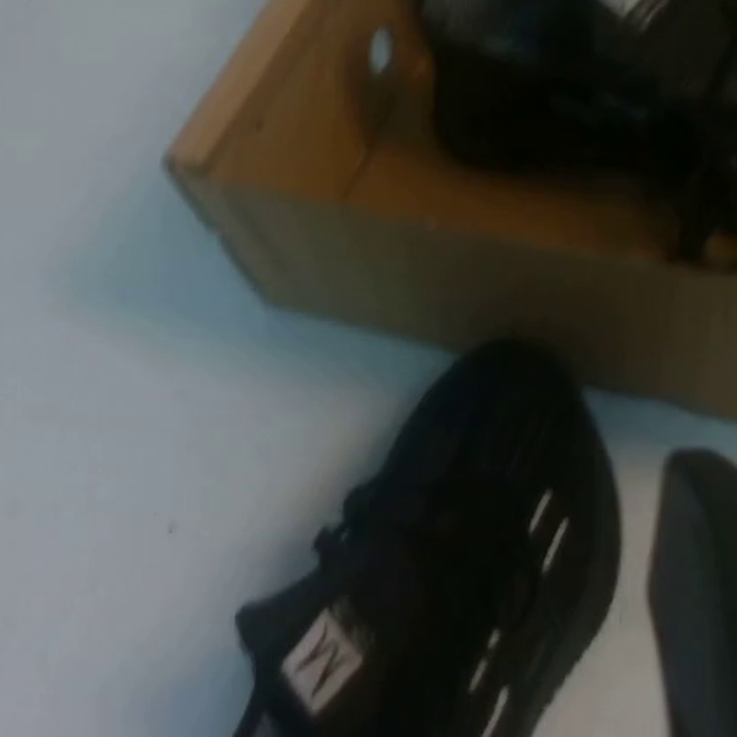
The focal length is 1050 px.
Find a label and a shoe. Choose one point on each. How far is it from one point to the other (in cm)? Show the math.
Label: at (327, 657), depth ≈ 37.4 cm
Shoe: at (455, 597), depth ≈ 38.9 cm
Difference across the image ≈ 5.0 cm
Depth difference = 38.9 − 37.4 = 1.5 cm
Straight-line distance = √(difference across the image² + depth difference²) = √(5.0² + 1.5²) = 5.2 cm
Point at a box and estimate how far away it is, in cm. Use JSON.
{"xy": [307, 157], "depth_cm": 54.2}
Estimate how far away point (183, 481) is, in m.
0.521
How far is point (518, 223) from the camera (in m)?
0.541
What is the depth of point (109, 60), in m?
0.731
